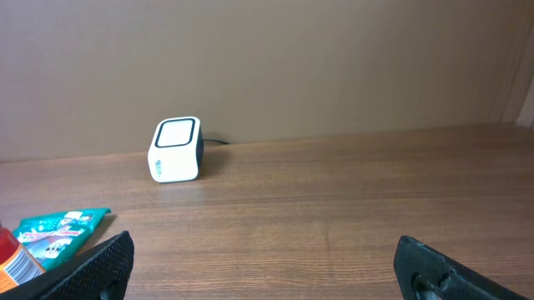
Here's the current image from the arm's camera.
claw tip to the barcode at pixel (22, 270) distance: 23.0cm
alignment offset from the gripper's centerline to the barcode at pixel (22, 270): 19.0cm left; 10.3cm down
